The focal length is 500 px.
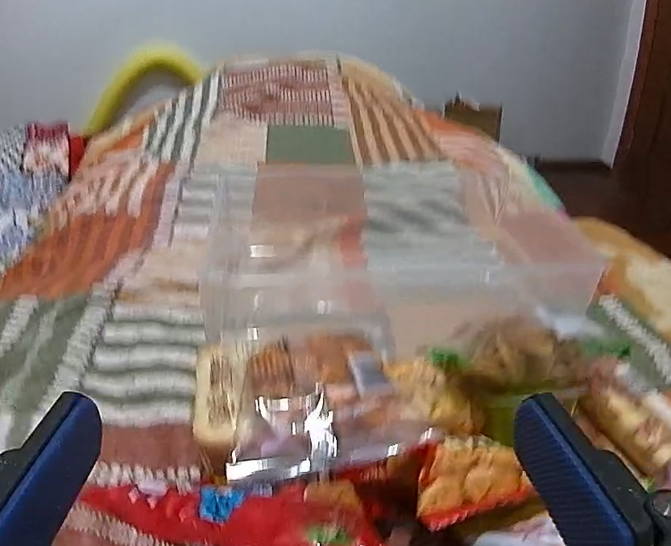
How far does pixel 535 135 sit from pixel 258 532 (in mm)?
2315

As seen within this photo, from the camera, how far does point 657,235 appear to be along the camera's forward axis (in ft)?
6.155

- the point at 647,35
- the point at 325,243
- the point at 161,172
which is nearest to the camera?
the point at 325,243

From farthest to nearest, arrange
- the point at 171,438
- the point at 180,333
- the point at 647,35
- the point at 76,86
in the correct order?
1. the point at 647,35
2. the point at 76,86
3. the point at 180,333
4. the point at 171,438

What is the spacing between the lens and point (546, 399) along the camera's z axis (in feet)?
0.338

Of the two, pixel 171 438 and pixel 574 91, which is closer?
pixel 171 438

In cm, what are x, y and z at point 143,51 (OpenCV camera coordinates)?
(-62.5, -72.8, 142.6)

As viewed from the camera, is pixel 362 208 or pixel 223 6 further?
pixel 223 6

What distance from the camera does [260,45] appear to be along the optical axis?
1.543m

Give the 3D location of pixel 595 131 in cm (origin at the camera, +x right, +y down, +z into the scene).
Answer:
(133.8, -70.4, 220.9)

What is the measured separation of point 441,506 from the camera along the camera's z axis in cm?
15.7

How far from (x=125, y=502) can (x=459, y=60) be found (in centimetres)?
196.8

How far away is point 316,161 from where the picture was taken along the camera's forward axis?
59.3 centimetres

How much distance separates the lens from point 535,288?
291 millimetres

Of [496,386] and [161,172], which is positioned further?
[161,172]

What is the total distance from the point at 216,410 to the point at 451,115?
1.588 metres

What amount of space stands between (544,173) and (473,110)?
83.8cm

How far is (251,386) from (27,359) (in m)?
0.178

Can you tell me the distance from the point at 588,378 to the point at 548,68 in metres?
2.077

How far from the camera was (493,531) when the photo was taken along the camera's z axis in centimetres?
16.0

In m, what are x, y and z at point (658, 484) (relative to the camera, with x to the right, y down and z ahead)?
(0.173, 0.113, 0.205)

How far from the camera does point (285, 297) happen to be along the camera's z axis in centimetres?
26.9

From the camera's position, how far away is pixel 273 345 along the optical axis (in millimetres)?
232
